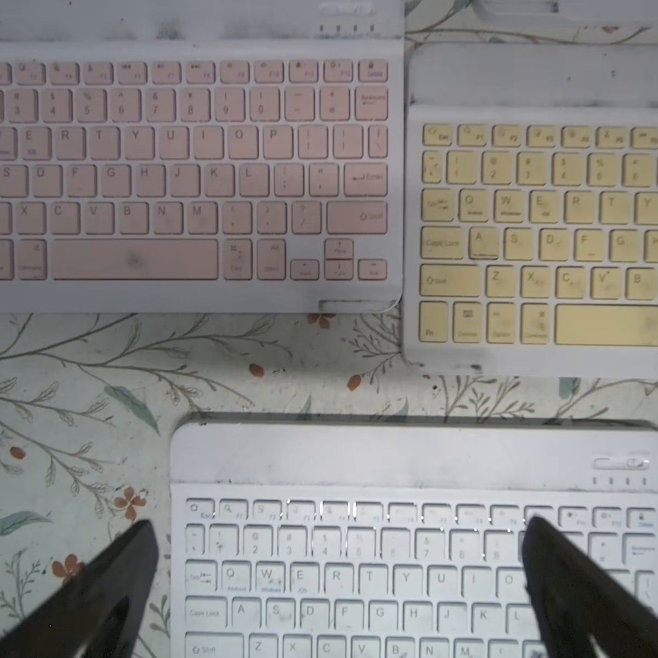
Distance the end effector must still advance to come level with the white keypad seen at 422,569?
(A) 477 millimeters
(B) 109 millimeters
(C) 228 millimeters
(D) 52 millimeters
(D)
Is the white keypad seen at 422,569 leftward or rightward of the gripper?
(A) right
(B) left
(A)
